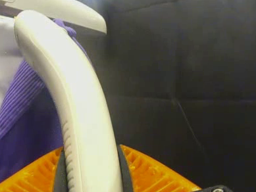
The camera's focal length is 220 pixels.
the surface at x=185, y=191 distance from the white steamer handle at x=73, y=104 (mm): 80
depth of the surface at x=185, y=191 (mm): 88
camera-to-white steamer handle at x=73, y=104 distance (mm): 120
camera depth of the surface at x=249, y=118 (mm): 546
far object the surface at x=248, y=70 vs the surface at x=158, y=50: surface at x=158, y=50
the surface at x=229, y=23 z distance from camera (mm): 574
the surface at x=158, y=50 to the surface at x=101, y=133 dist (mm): 666
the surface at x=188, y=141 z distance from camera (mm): 664
